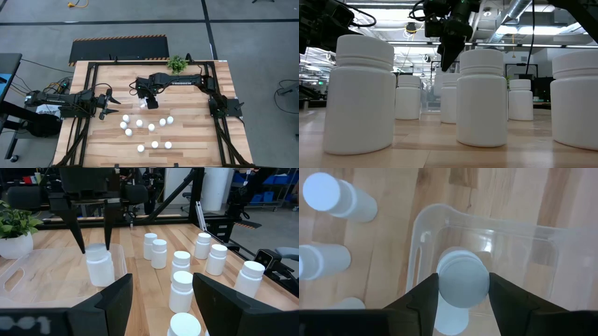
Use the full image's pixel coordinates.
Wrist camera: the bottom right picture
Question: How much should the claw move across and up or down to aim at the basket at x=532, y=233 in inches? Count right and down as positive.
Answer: +4, +0

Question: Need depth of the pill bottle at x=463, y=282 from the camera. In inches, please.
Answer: 4

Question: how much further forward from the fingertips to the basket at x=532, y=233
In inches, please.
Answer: 4

